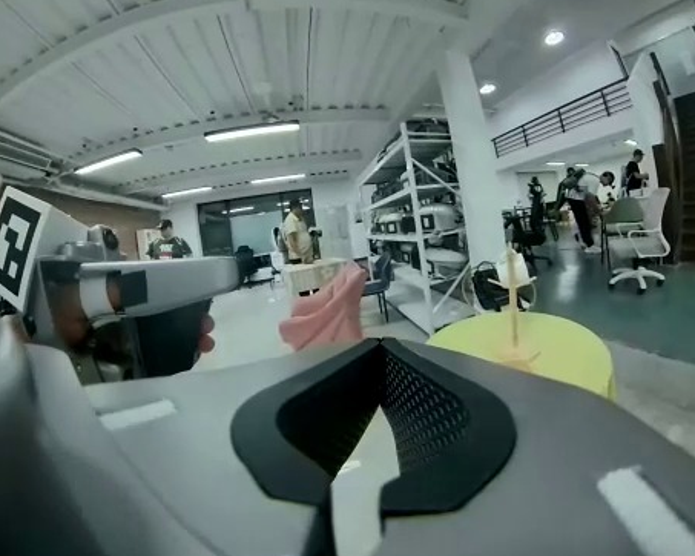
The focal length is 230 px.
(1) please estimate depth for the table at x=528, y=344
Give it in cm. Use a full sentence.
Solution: Measured from the camera, the table at x=528, y=344 is 61.0 cm away.
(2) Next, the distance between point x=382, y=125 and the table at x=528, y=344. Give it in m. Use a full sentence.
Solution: In the real scene, point x=382, y=125 and the table at x=528, y=344 are separated by 3.468 m, point to point.
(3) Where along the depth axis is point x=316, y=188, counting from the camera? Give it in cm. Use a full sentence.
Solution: Along the camera's viewing axis, point x=316, y=188 is 530.8 cm out.
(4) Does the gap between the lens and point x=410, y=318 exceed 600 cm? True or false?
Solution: false
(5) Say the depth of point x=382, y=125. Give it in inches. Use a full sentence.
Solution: Measured from the camera, point x=382, y=125 is 117.0 in away.
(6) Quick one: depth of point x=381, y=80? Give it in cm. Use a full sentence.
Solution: Point x=381, y=80 lies at roughly 202.9 cm from the camera.
